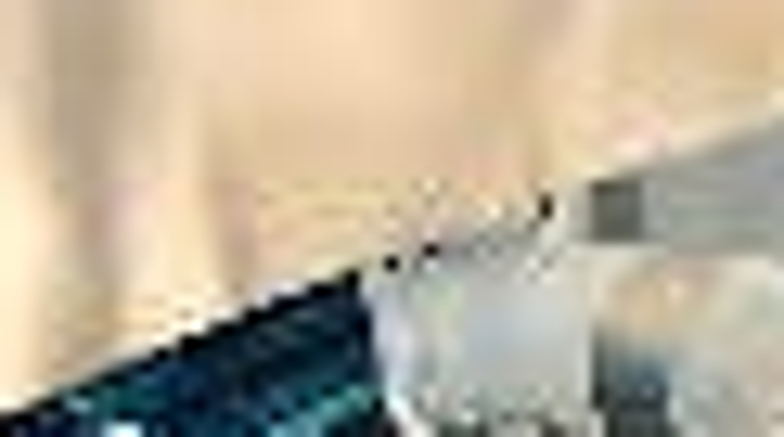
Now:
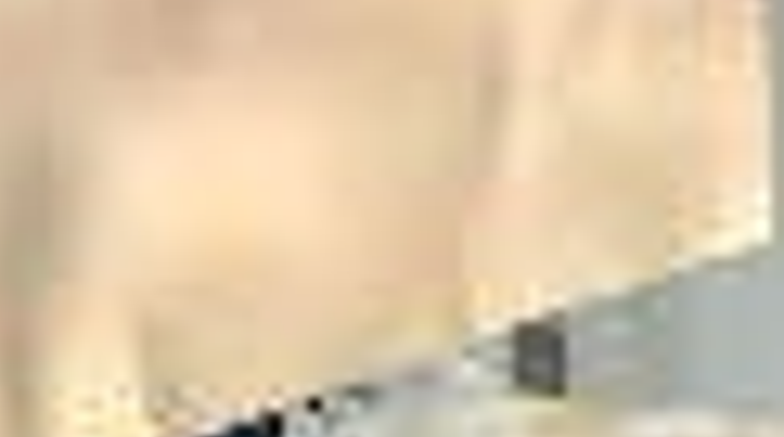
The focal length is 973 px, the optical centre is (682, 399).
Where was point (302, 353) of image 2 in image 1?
[375, 204]
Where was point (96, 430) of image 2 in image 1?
[165, 288]
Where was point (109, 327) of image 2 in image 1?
[174, 180]
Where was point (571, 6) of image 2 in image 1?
out of view
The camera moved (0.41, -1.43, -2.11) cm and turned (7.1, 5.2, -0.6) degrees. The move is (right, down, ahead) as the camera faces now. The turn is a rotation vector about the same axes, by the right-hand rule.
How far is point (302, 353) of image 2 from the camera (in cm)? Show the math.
In image 1: (375, 204)
Lens distortion: too large to triangulate
Depth ≈ 41.2 cm
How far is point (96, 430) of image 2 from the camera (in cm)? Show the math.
In image 1: (165, 288)
Lens distortion: too large to triangulate
Depth ≈ 33.1 cm
